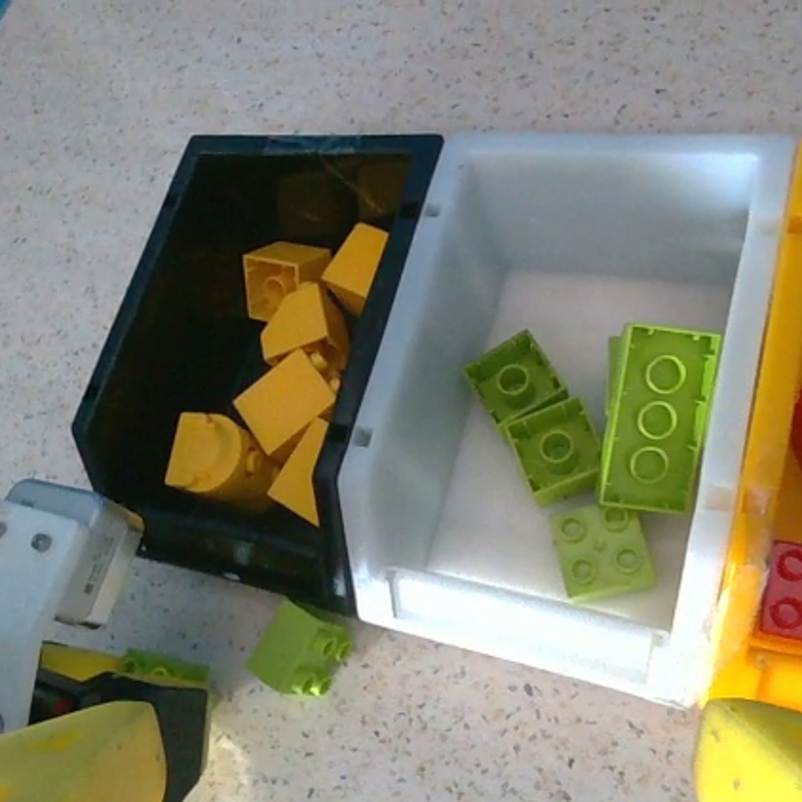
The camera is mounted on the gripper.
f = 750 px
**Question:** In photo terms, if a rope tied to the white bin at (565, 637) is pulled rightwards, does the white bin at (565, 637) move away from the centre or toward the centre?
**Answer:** away from the centre

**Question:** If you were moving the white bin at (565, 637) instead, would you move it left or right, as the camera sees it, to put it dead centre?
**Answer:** left

